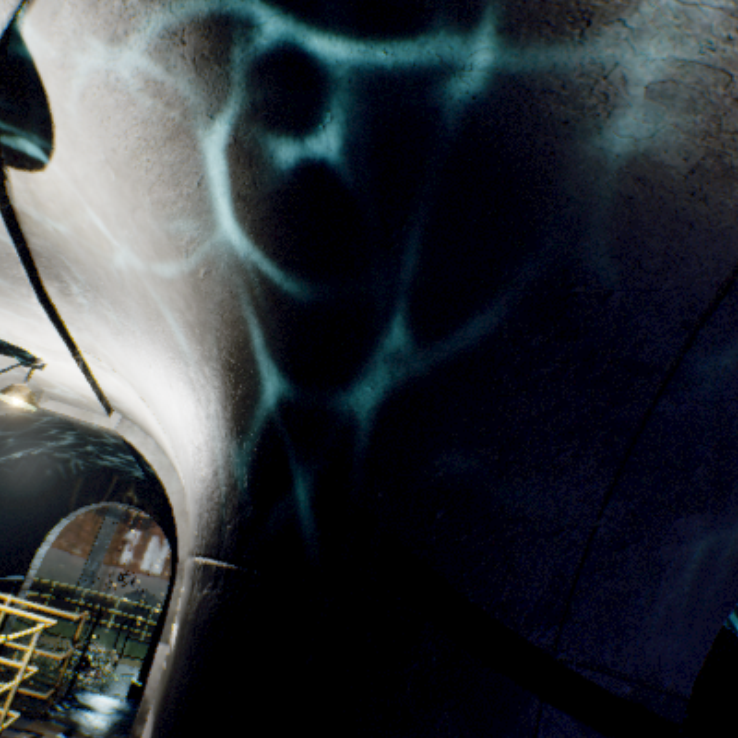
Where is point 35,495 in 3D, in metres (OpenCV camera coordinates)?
(-7.98, 3.02, 13.42)

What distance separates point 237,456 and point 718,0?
2156 mm

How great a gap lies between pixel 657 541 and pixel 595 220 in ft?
3.65

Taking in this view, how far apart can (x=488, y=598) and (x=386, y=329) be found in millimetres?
967

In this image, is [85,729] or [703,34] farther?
[85,729]

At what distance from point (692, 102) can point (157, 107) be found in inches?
67.8

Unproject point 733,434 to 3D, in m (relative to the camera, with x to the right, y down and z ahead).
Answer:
(1.18, 0.22, 2.04)

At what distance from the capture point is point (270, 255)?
219cm

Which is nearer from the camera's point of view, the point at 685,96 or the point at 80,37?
the point at 685,96

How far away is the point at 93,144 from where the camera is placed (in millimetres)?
2467

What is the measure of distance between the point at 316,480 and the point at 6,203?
2656mm

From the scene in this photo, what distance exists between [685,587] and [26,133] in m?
3.36

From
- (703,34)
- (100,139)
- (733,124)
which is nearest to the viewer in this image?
(703,34)

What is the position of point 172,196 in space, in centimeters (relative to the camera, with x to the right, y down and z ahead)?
(-81, -71, 236)

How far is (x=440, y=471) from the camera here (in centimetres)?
205

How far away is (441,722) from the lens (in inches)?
76.1

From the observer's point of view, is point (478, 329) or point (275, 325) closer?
point (478, 329)

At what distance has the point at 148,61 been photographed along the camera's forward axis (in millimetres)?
2020

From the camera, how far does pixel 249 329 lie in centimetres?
238

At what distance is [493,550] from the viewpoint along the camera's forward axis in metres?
2.02

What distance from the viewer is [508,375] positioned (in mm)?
1955

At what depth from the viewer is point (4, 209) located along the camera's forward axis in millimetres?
3353

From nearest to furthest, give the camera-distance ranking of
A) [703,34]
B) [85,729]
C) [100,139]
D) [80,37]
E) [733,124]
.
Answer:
[703,34] < [733,124] < [80,37] < [100,139] < [85,729]
